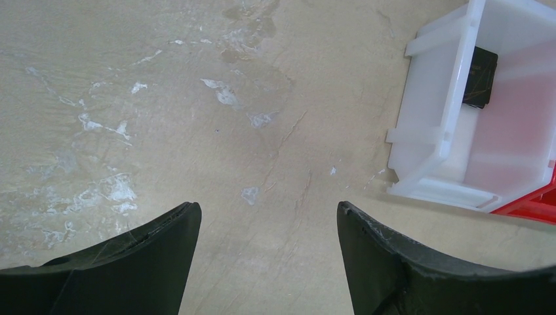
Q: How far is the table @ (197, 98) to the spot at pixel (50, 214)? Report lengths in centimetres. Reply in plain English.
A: Approximately 15.3cm.
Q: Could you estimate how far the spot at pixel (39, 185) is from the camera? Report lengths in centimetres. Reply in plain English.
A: Somewhere near 22.5cm.
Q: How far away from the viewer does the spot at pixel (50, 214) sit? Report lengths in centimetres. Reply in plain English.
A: The spot at pixel (50, 214) sits about 22.9cm away.
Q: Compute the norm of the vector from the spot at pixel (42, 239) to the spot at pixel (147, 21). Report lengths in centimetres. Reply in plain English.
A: It's about 20.0cm.
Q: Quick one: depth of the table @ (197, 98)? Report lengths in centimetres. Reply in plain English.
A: Roughly 24.7cm from the viewpoint.
